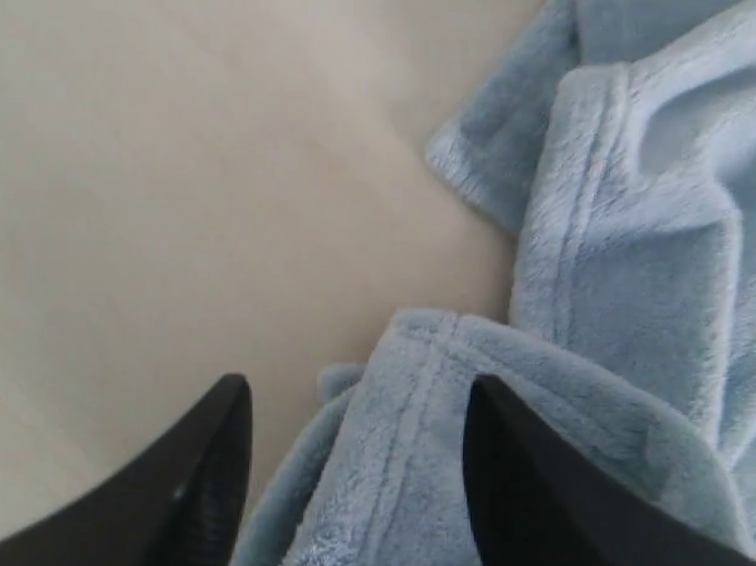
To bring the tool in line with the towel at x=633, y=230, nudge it right.
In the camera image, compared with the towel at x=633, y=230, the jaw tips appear lower.
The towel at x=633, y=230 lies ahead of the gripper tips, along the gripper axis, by 12.5 cm.
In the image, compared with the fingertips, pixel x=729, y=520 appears lower.
